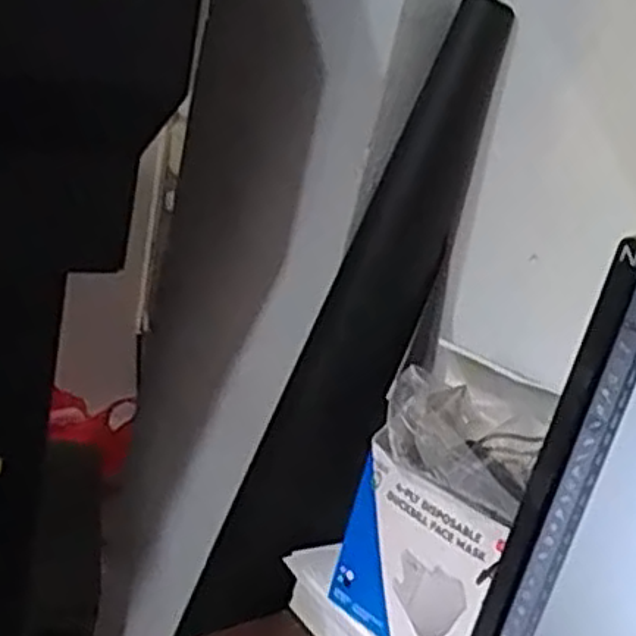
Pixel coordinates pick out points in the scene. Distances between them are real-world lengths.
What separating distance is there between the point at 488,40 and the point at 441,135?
0.222 feet

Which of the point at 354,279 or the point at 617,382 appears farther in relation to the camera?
the point at 354,279

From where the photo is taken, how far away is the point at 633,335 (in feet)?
1.232

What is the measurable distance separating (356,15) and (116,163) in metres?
0.198

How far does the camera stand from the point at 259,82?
0.912 meters

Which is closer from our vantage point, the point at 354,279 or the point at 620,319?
the point at 620,319

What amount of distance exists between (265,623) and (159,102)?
0.364 m

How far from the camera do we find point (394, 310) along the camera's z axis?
0.600m

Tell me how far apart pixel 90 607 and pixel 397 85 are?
0.799 metres

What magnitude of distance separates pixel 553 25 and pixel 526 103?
5.3cm

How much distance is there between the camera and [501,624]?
42.9 centimetres

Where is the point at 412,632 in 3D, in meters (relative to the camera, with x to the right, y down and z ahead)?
(0.058, 0.194, 0.523)

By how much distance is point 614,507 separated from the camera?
39.0 cm

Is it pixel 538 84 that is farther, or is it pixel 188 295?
pixel 188 295

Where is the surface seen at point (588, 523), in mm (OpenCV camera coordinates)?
(127, 97, 395)

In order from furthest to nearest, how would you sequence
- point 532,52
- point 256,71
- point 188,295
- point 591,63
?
1. point 188,295
2. point 256,71
3. point 532,52
4. point 591,63

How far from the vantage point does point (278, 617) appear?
0.616m

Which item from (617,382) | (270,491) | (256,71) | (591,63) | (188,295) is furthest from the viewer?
(188,295)

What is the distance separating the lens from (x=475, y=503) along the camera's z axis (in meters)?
0.479

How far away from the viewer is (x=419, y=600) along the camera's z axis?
516 millimetres

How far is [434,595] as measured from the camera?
1.673 ft

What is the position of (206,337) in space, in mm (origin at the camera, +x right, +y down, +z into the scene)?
(-163, 28, 1264)

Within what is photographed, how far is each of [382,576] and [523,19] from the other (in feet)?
1.227
